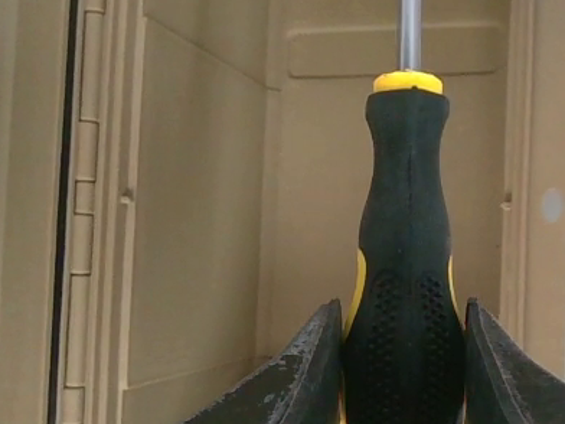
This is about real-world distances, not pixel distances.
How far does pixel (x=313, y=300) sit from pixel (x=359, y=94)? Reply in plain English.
From pixel (x=359, y=94) to pixel (x=313, y=300) it is 16.2 centimetres.
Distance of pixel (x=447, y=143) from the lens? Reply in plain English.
The depth of pixel (x=447, y=143) is 44.9 centimetres.
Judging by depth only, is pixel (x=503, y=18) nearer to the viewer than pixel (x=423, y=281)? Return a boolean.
False
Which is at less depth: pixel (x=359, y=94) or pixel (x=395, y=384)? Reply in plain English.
The nearer to the camera, of pixel (x=359, y=94) and pixel (x=395, y=384), is pixel (x=395, y=384).
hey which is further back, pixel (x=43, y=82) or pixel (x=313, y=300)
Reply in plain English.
Of the two, pixel (x=43, y=82) and pixel (x=313, y=300), the farther is pixel (x=313, y=300).
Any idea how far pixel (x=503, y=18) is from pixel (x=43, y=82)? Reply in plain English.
Between pixel (x=503, y=18) and pixel (x=43, y=82), the distance is 29.8 centimetres.
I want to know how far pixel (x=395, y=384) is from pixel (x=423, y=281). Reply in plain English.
The Euclidean distance from pixel (x=395, y=384) to pixel (x=423, y=281) measures 2.2 centimetres.
